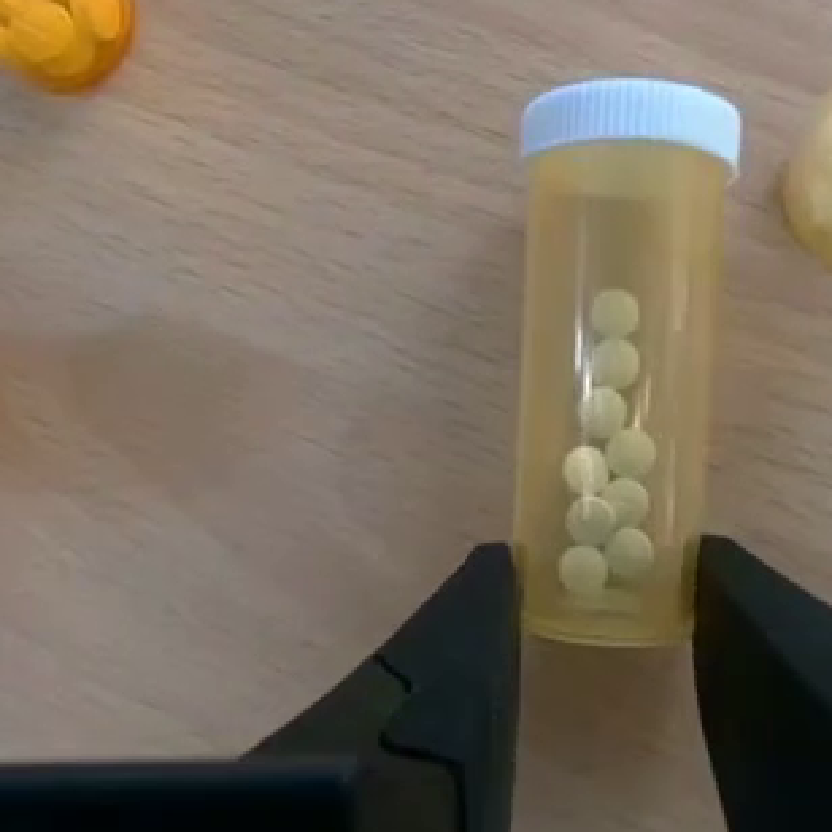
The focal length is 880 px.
grip width for the yellowish bottle located at (630, 141) - 1 in.
the yellowish bottle located at (630, 141) camera range - 4 in.
